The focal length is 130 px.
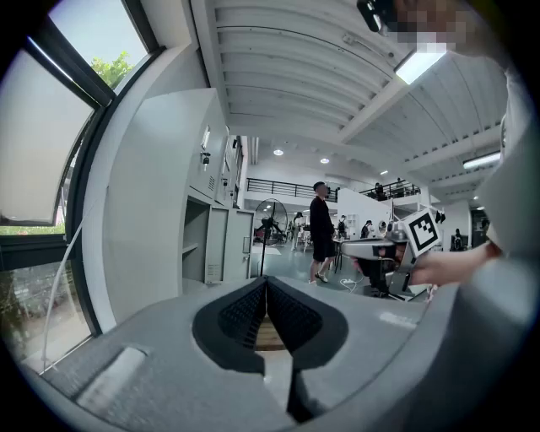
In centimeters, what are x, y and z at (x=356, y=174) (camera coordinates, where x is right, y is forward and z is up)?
(392.7, 494.5, 179.1)

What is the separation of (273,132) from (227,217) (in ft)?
5.445

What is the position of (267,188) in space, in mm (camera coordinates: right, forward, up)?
(-61, 5668, 1147)

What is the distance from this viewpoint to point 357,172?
4.936 metres

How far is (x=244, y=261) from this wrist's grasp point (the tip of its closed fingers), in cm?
66.2

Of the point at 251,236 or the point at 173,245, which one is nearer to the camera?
the point at 173,245

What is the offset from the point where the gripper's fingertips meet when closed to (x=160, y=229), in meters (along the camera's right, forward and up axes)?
(-0.354, 0.223, 0.005)

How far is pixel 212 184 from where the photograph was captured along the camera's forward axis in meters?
0.603

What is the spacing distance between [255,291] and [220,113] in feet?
2.481

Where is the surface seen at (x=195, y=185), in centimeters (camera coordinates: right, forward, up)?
(-27.3, 42.6, 10.6)

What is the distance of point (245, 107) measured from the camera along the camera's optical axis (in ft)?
5.025

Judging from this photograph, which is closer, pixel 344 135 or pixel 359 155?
pixel 344 135

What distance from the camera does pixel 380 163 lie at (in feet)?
6.716

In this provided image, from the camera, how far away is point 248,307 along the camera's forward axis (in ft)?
0.253

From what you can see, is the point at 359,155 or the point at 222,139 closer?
the point at 222,139

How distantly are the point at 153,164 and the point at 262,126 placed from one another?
1.808 metres

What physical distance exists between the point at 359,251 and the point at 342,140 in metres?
2.278

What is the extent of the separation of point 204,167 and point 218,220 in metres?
0.285

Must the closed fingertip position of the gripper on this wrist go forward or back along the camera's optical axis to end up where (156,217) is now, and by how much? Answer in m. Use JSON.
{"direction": "forward", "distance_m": 0.224}

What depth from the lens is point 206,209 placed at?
63.2 centimetres

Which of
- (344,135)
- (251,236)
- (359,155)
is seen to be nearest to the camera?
(251,236)

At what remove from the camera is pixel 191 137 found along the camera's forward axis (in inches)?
14.37

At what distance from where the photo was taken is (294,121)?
1745 millimetres

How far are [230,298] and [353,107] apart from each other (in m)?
2.241

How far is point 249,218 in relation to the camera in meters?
0.735

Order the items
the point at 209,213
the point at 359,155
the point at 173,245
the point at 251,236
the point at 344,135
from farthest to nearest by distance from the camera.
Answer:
the point at 359,155 > the point at 344,135 > the point at 251,236 > the point at 209,213 > the point at 173,245

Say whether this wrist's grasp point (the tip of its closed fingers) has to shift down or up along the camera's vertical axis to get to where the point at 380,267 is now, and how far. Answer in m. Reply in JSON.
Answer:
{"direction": "down", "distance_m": 0.064}
